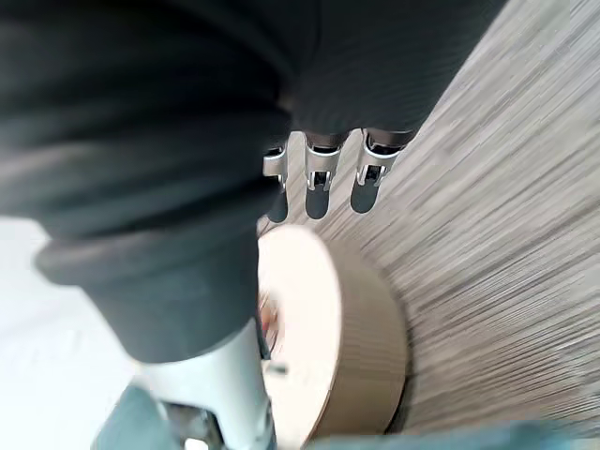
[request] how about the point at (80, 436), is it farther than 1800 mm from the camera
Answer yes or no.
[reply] no
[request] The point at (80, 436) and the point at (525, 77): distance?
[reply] Measured point to point, the point at (80, 436) and the point at (525, 77) are 1391 mm apart.
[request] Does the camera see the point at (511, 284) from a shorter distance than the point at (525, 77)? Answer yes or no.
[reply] yes
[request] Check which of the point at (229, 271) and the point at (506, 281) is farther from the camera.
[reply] Out of the point at (229, 271) and the point at (506, 281), the one further from the camera is the point at (506, 281).
